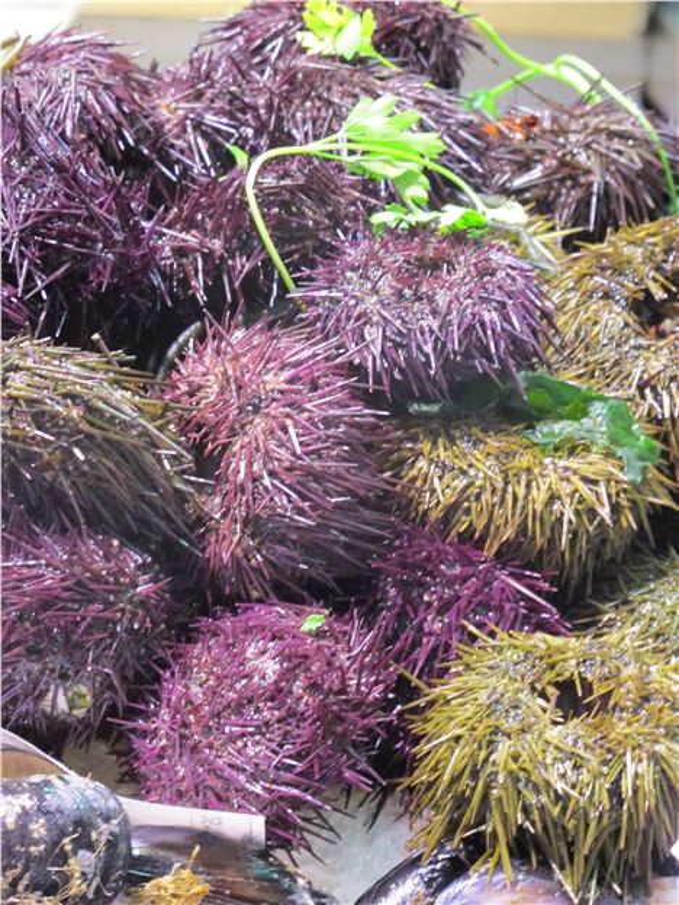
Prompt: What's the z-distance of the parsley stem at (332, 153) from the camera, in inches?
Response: 20.0 in, roughly.

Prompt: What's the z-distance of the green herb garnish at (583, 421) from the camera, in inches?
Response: 19.1 in, roughly.

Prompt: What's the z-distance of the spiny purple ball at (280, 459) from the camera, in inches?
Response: 17.5 in, roughly.

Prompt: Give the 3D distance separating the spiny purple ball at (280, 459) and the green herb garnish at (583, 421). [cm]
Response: ~9.6 cm

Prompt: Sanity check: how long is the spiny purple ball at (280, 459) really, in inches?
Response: It's about 2.7 in long.

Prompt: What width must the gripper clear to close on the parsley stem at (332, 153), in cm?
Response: My estimate is 6.1 cm.

